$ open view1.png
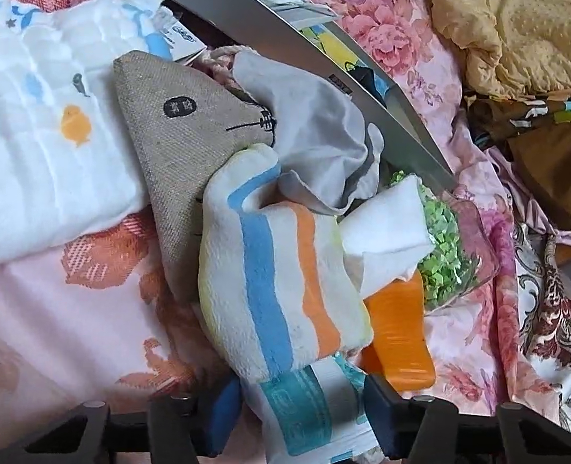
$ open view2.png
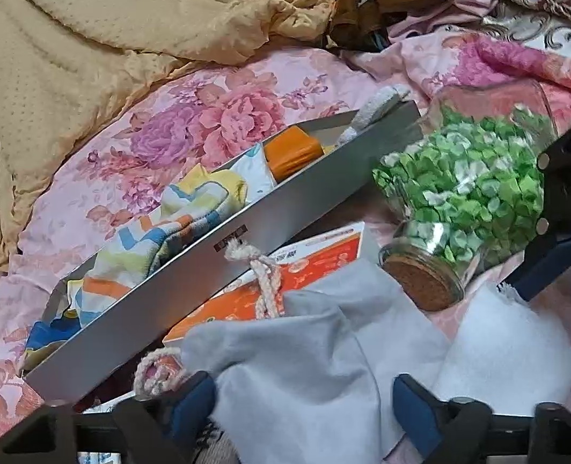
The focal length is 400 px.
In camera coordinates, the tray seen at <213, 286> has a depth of 24.6 centimetres.
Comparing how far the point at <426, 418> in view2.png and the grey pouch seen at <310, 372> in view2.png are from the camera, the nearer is the point at <426, 418> in view2.png.
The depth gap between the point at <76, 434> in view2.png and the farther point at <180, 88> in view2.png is 56.2 centimetres.
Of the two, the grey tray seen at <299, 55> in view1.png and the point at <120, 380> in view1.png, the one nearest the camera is the point at <120, 380> in view1.png.
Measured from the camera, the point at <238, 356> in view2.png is 14.1 centimetres away.
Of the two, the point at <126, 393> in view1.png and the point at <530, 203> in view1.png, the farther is the point at <530, 203> in view1.png.
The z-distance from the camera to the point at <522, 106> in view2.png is 23.0 centimetres.
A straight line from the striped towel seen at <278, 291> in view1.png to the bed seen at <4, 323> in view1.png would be 10.1 centimetres long.
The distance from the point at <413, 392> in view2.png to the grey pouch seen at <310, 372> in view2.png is 4.0 centimetres.
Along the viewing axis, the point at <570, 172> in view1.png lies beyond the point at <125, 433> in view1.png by 46.7 centimetres.
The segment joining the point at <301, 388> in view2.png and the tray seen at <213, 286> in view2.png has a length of 12.3 centimetres.
